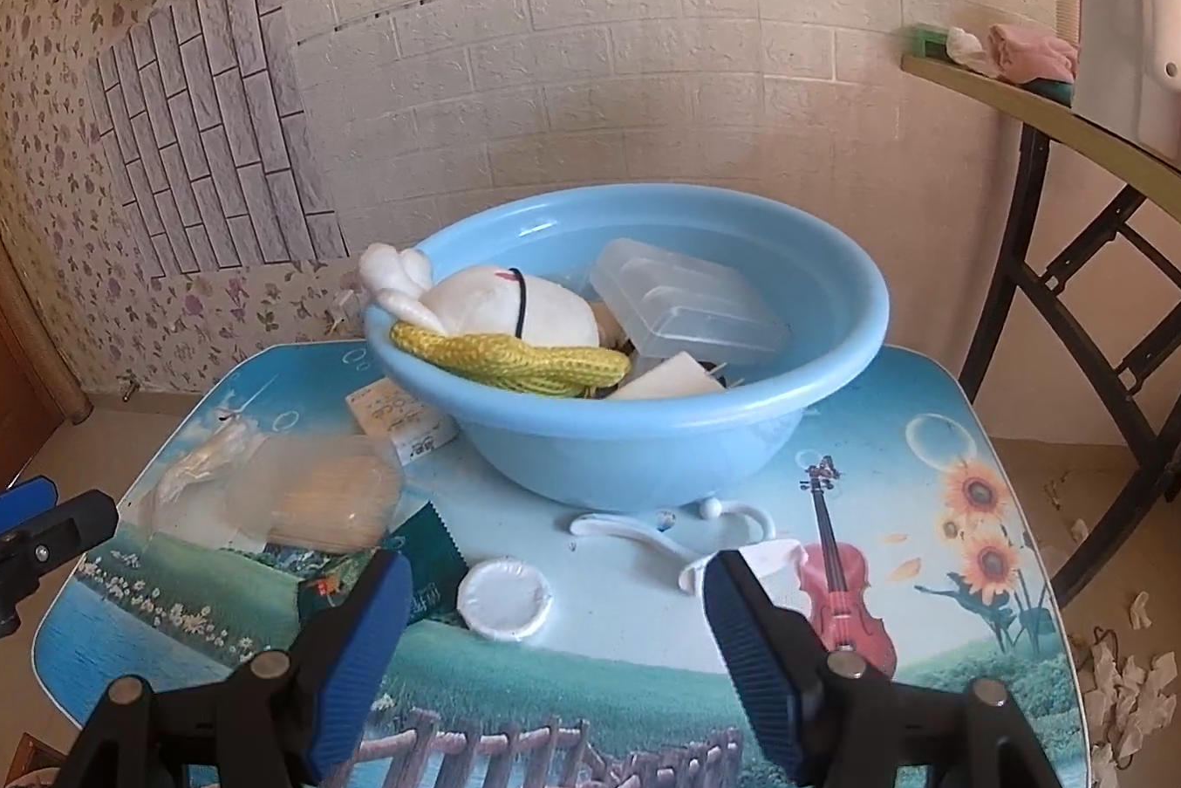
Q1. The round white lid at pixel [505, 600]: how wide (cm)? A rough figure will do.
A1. The round white lid at pixel [505, 600]: about 4 cm.

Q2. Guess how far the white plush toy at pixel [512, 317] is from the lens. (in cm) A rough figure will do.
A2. About 20 cm.

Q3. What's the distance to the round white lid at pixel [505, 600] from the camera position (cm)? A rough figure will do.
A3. It's roughly 21 cm from the lens.

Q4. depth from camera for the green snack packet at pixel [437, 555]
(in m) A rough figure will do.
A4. Its depth is about 0.23 m.

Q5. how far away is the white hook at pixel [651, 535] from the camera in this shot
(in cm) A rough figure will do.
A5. 23 cm from the camera.

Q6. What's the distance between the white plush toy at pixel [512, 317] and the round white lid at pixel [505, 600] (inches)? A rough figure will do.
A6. ~4 in

